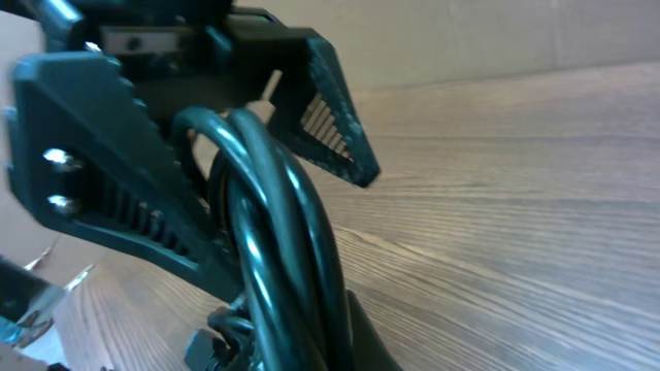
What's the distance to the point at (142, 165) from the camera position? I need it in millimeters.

The point at (142, 165) sits about 85 mm away.

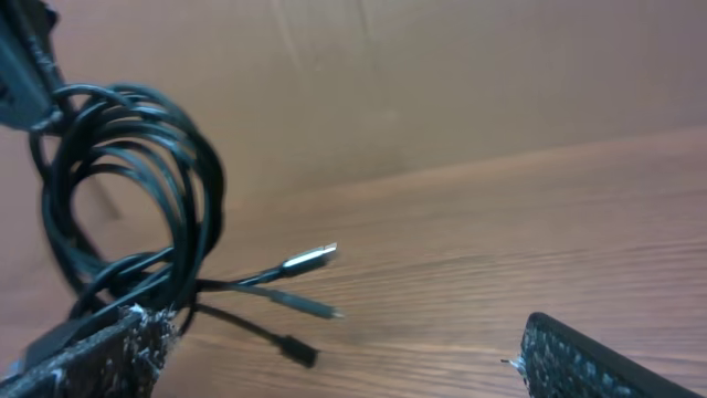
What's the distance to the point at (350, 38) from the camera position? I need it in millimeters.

The point at (350, 38) sits about 570 mm away.

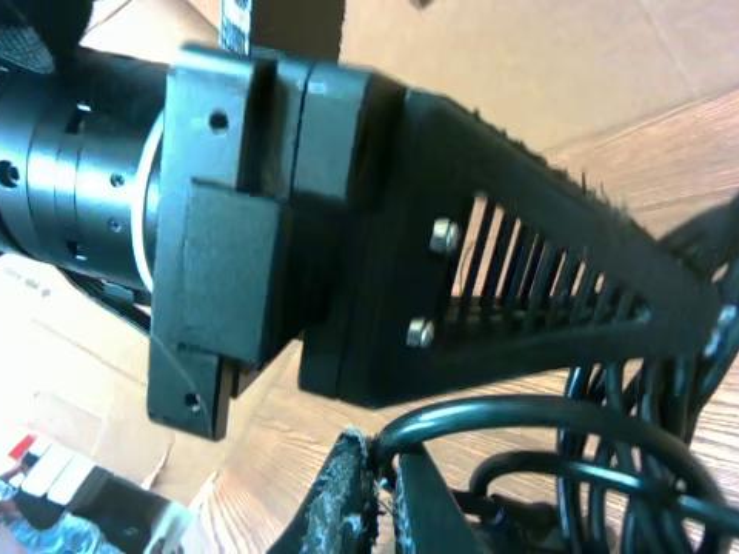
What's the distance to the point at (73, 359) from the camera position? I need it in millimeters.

The point at (73, 359) sits about 859 mm away.

